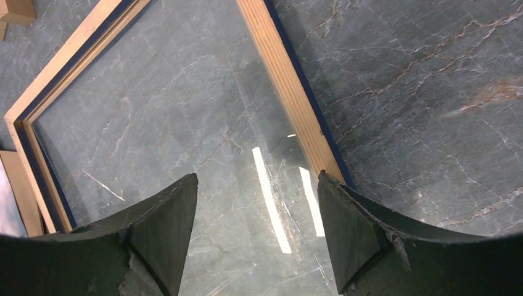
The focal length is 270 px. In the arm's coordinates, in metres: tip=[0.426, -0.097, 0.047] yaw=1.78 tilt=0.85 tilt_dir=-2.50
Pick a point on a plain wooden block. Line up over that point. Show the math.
Plain wooden block: pixel (24, 13)
Where the gripper would land: (282, 166)
Offset right in the image ≈ -0.285 m
Offset up in the image ≈ 0.138 m
Image right, in the arm's axes = (cos(yaw), sin(yaw)) = (cos(1.78), sin(1.78)) = (-0.208, 0.978)
Image up, in the arm's axes = (-sin(yaw), cos(yaw)) = (-0.978, -0.208)
Move = offset right · image right + offset up · image up = -0.285 · (-0.208, 0.978) + 0.138 · (-0.978, -0.208) = (-0.076, -0.307) m
New position = tip + move = (0.426, -0.097) + (-0.076, -0.307) = (0.350, -0.404) m
Distance to move = √((-0.076)² + (-0.307)²) = 0.316 m
Lined up to begin with (within 0.02 m)? 0.316 ≥ 0.02, so no
